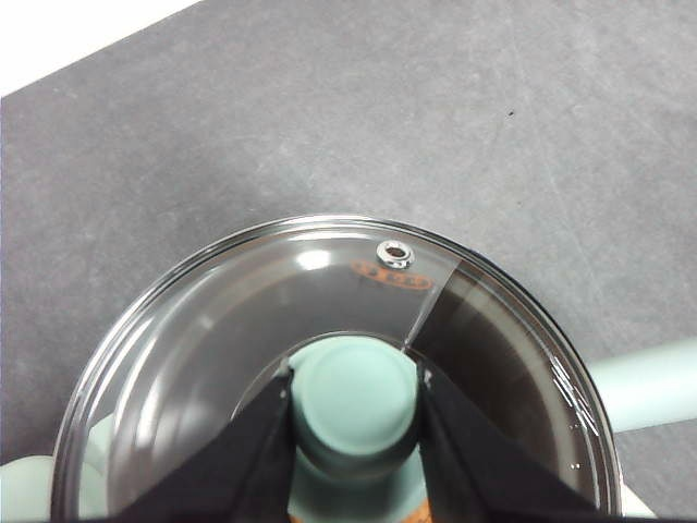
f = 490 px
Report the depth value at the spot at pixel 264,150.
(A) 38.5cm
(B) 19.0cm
(A)
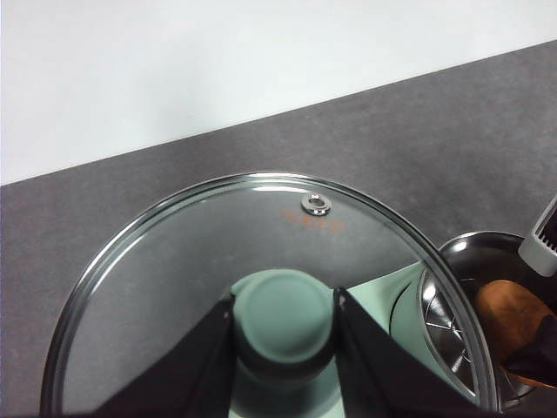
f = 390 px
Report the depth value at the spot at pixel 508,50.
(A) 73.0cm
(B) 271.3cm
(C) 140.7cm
(A)
